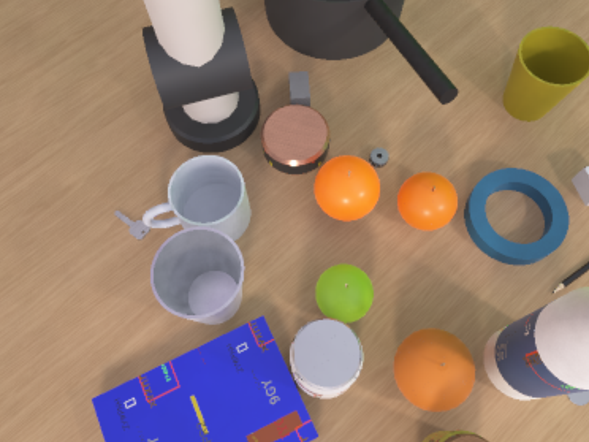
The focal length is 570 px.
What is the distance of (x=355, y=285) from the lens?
1.959 ft

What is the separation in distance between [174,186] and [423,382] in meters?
0.330

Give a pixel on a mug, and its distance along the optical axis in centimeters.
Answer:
(205, 197), 69.2 centimeters

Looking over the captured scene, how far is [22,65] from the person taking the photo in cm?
76.8

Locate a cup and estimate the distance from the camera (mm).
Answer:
[550,64], 698 mm

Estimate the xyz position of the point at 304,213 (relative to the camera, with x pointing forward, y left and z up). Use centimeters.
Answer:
(68.6, -1.2, 1.0)

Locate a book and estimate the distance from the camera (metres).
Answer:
(201,422), 0.590 metres

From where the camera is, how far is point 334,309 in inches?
23.54

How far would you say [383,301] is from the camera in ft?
2.126

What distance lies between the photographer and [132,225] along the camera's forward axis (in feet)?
2.236

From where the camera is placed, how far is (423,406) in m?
0.565

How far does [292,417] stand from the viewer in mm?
590

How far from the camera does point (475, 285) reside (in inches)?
25.68

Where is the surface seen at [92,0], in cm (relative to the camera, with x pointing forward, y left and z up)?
(80.5, 29.2, 31.9)

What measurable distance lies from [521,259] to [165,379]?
40.8 centimetres
